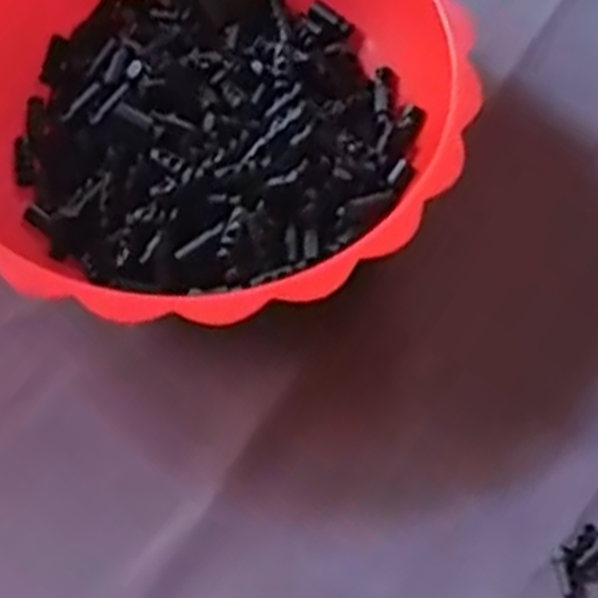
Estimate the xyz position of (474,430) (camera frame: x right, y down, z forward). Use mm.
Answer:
(75, 56, 444)

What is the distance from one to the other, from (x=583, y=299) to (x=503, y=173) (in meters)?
0.071

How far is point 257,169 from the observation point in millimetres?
424

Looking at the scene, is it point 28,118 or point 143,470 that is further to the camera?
point 28,118

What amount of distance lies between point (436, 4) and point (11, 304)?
0.231 m

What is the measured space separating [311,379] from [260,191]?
0.084m

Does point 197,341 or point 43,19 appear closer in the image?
point 197,341

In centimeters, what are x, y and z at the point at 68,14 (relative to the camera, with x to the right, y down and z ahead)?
(-11.3, -14.0, 50.2)

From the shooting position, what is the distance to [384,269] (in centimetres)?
46.4

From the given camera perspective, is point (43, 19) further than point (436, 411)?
Yes

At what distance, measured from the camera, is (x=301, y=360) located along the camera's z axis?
443mm

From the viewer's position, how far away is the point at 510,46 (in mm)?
540

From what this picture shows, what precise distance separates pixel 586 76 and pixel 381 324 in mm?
183

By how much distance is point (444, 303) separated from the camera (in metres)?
0.462

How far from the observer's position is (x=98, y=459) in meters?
0.431

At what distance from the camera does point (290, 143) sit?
0.432 meters

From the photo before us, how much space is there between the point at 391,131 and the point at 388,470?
0.150m

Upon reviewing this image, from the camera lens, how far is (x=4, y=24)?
48.1 centimetres

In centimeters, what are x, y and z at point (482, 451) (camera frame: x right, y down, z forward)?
(7.8, 6.5, 44.1)

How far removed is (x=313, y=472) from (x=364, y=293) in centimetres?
8.3

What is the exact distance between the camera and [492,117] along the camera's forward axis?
20.19 inches
